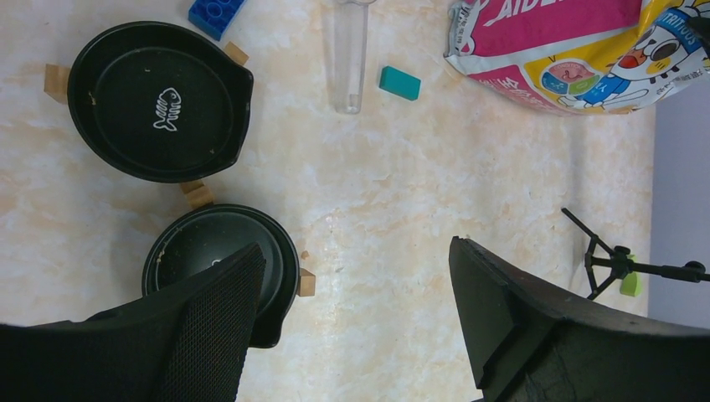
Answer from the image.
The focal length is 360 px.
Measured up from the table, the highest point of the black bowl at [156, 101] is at five centimetres.
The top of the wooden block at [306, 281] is five centimetres above the table.
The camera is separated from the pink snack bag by thirty-eight centimetres.
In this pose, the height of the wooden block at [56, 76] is five centimetres.
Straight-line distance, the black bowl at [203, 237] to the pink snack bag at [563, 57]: forty-one centimetres.
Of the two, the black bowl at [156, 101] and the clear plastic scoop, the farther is the clear plastic scoop.
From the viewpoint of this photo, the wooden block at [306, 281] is thirty-five centimetres away.
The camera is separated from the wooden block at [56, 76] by twenty-six centimetres.
